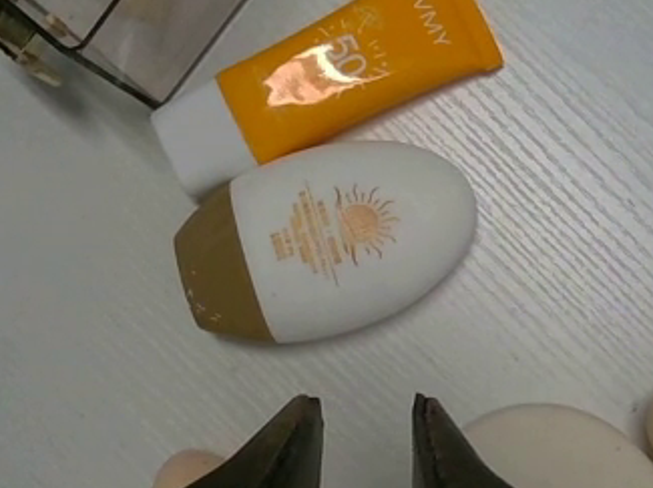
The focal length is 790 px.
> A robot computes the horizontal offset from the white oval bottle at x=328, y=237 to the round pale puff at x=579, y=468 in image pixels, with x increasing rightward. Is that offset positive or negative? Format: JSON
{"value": "positive"}
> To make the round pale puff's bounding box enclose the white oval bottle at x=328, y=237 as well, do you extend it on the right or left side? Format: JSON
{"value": "left"}
